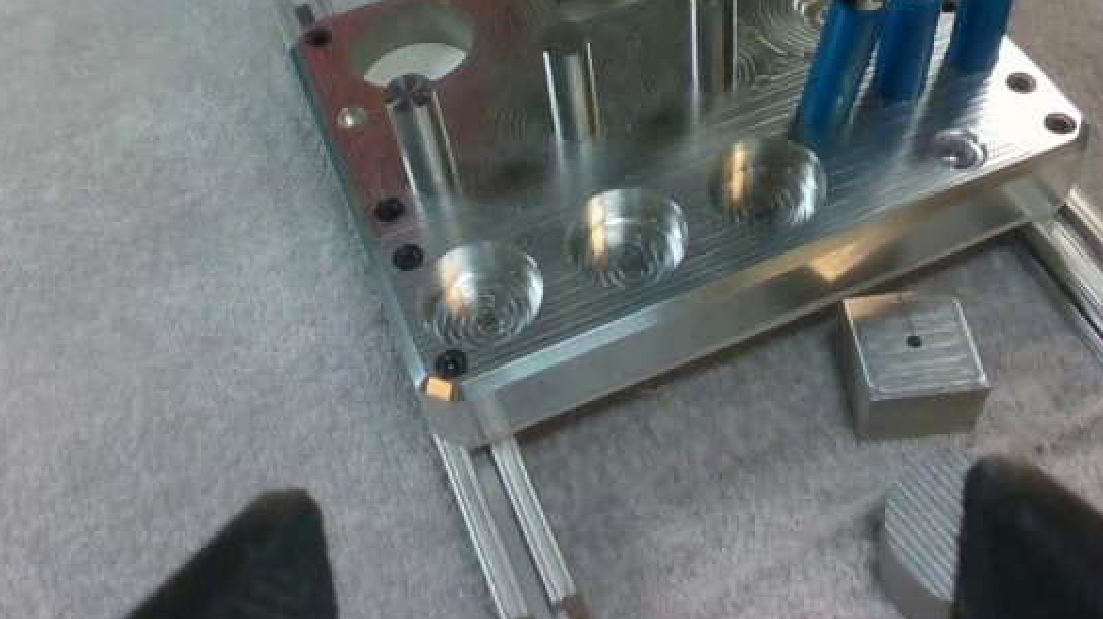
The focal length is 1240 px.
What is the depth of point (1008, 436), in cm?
41.9
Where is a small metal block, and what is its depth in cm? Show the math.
Position in the image: (908, 355)
Edges: (905, 294), (919, 434)
Span in the image = sqrt((919 - 905)^2 + (434 - 294)^2) = 141 px
Actual span ≈ 4.6 cm
Distance = focal length * actual span / span in the image = 1240 * 4.6 / 141 = 40.5 cm
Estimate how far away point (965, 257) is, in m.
0.465
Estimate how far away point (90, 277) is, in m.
0.491
